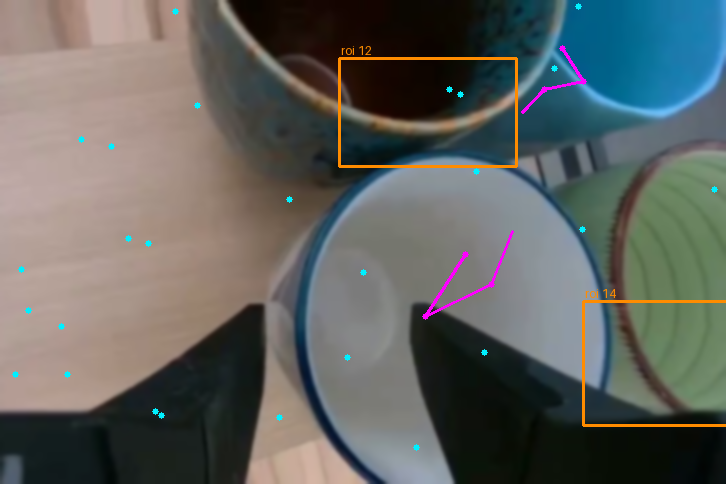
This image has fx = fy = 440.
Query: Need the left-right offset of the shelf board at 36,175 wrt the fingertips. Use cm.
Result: left 13
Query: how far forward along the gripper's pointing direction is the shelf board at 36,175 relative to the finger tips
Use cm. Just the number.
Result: 9
